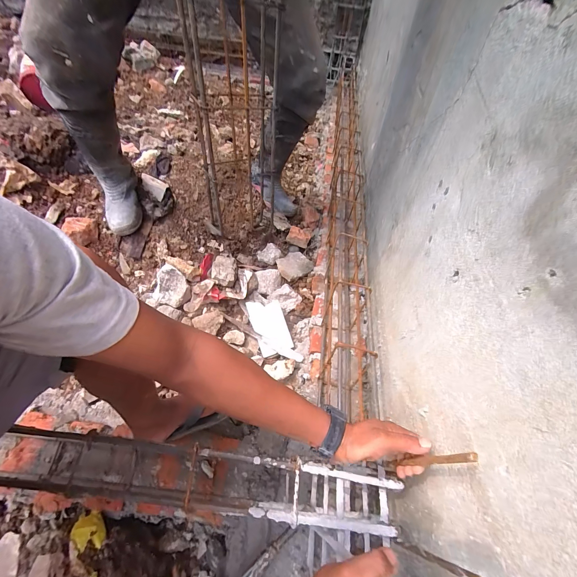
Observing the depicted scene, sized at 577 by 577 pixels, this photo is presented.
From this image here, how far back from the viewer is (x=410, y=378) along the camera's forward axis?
1.647ft

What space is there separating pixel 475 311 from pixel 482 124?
0.863 feet

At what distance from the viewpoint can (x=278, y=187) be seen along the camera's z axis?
1177mm

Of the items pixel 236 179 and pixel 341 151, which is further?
pixel 341 151

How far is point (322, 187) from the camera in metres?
1.329

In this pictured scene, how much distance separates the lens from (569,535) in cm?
20.8

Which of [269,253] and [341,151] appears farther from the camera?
[341,151]

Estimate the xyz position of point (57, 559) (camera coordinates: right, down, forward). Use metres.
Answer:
(-0.442, 0.517, 0.526)

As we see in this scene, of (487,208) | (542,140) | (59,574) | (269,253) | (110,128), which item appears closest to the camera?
(542,140)

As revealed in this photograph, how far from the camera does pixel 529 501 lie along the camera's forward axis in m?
0.242

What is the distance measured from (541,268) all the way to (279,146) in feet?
2.851

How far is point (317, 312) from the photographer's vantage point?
86.8 centimetres

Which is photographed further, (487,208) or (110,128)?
(110,128)

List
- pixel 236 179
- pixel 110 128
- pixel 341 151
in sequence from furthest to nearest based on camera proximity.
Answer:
1. pixel 341 151
2. pixel 236 179
3. pixel 110 128

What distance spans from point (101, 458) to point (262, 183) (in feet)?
3.254

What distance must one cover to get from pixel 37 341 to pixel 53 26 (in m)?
0.557

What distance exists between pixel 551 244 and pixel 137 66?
87.02 inches

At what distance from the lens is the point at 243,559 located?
524 mm

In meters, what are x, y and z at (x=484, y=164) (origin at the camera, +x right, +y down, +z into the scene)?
(0.263, -0.166, 0.369)

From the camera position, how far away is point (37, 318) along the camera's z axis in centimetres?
23.4

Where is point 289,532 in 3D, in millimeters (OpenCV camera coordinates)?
(2, 454, 513)

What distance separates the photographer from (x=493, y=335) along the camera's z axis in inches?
12.24

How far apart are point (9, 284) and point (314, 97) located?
79.4 cm
